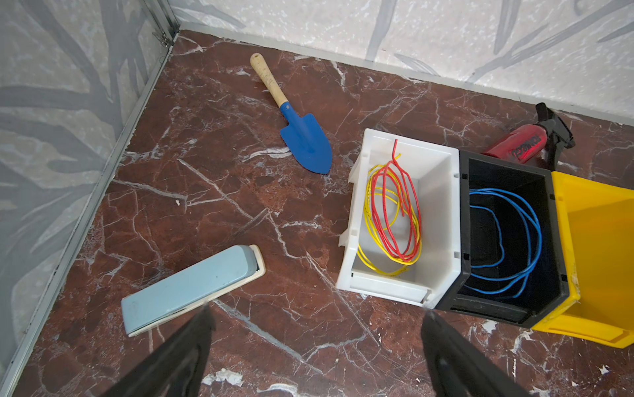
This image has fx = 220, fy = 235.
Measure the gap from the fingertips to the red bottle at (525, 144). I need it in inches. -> 16.1 inches.
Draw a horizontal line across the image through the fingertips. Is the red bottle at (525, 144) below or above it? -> Above.
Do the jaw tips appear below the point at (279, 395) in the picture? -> No.
